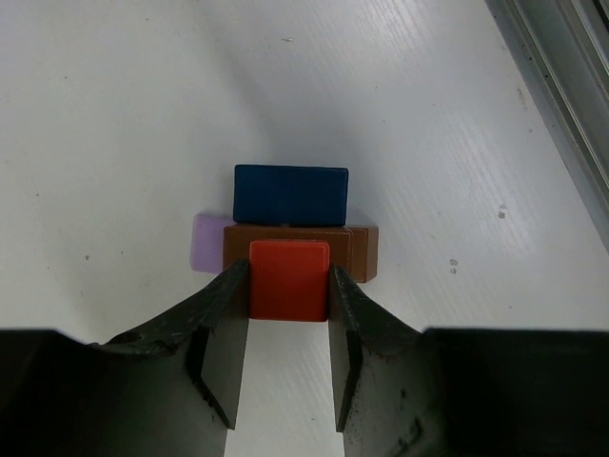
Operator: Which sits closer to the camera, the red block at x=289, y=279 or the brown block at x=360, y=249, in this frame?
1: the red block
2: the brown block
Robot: 1
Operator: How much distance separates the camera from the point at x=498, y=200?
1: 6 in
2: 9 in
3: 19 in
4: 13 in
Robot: 2
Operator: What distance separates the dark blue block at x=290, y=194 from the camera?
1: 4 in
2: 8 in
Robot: 2
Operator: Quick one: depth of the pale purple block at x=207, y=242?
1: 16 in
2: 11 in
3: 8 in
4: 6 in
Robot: 3
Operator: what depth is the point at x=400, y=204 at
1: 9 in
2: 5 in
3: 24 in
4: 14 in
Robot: 1
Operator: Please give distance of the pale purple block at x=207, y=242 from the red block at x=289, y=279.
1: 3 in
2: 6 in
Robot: 1
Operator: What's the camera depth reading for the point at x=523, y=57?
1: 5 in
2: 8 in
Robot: 2
